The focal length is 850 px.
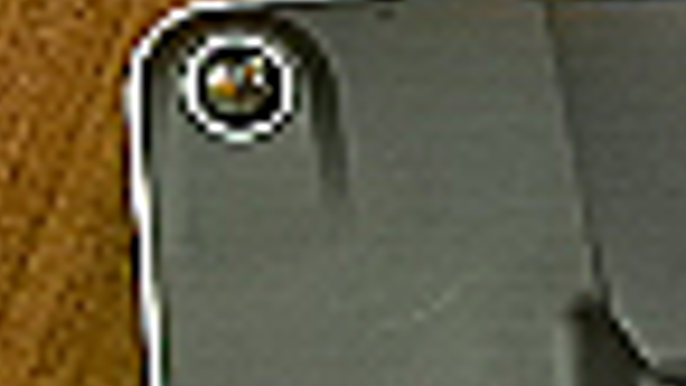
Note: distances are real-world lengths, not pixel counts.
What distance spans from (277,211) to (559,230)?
14.7cm

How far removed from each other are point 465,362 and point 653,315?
125mm

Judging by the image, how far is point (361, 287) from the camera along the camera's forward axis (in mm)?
434

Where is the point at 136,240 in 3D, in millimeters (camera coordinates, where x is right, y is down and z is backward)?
(-100, 24, -440)

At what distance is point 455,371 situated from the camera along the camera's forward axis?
417 mm

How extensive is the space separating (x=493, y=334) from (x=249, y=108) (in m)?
0.171

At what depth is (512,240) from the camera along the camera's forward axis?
439 mm

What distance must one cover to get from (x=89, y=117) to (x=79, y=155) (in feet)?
0.101

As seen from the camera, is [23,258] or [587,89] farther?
[23,258]

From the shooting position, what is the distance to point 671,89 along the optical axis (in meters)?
0.509

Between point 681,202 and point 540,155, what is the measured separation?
10.4 cm

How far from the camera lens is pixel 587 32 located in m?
0.519

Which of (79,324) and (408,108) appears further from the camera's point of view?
(79,324)

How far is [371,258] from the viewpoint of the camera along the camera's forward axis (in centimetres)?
43.8

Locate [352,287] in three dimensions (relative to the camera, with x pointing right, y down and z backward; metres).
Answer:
(0.005, 0.048, -0.434)

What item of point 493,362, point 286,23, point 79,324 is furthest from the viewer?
point 79,324

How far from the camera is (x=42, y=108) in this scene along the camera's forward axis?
73.0 cm

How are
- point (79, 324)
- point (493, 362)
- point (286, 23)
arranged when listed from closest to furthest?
point (493, 362) < point (286, 23) < point (79, 324)

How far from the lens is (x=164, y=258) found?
44.0cm

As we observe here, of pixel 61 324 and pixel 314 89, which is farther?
pixel 61 324

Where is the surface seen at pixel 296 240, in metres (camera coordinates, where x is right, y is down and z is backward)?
(-0.023, 0.024, -0.441)

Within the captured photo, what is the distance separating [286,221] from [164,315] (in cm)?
7.5

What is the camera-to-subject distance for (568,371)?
41.2cm
